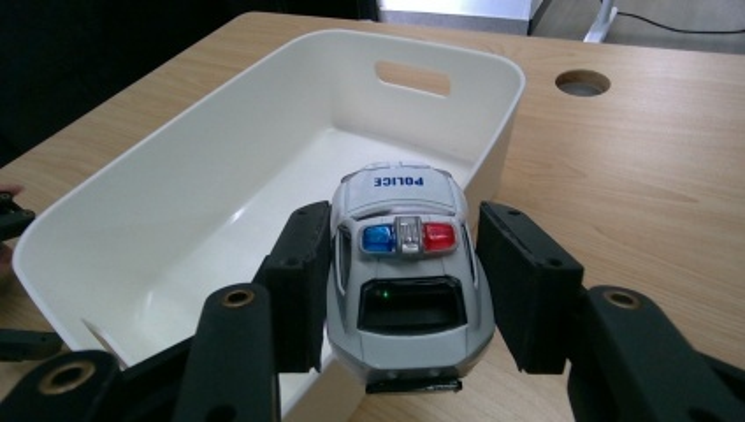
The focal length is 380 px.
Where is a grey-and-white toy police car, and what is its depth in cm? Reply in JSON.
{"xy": [410, 315], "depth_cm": 7.9}
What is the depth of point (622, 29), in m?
1.62
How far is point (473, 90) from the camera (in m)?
0.28
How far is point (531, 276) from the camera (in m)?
0.07
